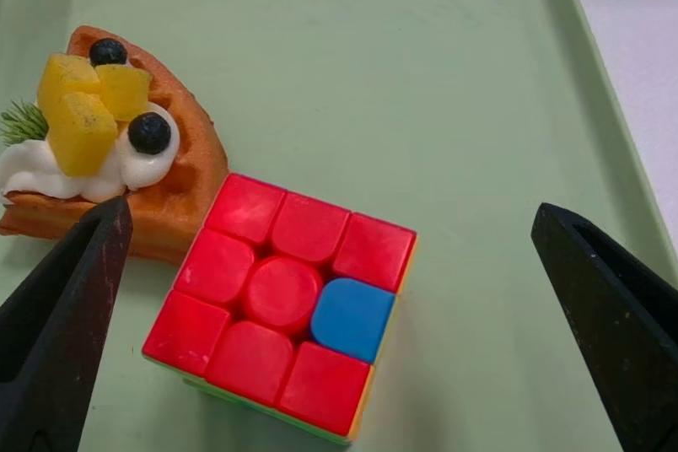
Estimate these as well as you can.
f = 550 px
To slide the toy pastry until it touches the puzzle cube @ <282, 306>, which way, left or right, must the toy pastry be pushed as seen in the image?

Right.

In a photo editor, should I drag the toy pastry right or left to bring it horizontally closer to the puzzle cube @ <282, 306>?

Right.

